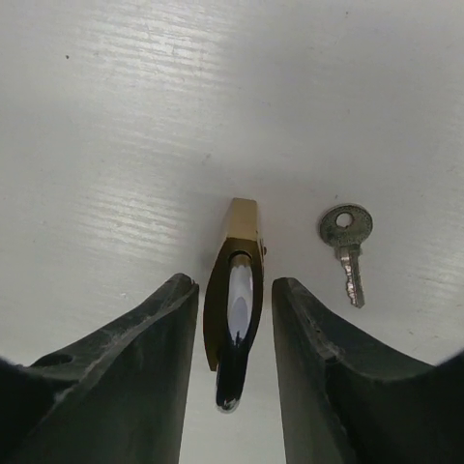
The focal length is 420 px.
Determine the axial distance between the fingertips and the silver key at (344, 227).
0.020 m.
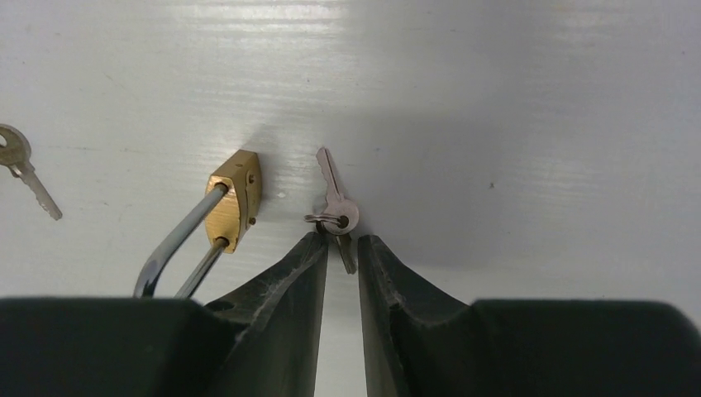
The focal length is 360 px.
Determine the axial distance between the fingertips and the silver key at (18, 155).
0.025 m.
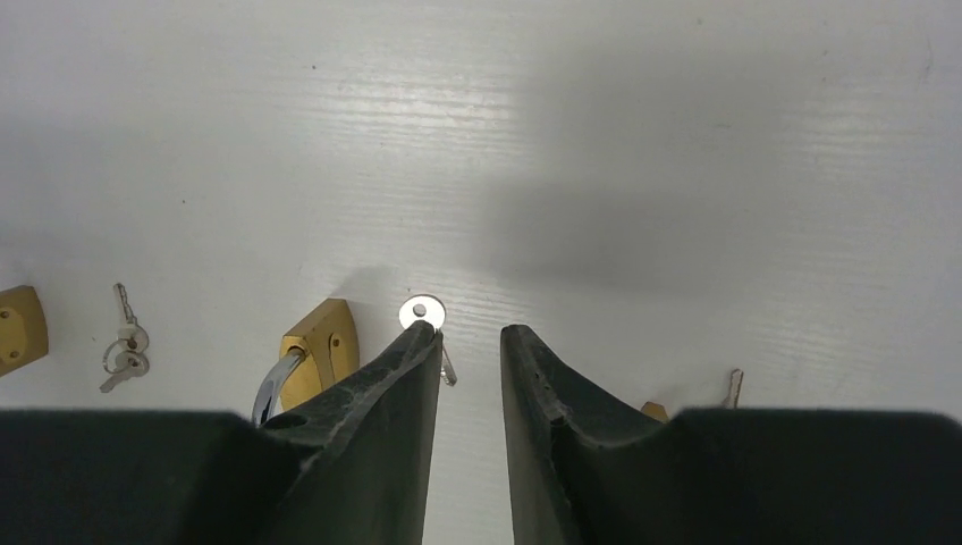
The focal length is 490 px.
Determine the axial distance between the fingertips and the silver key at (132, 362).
0.034 m.
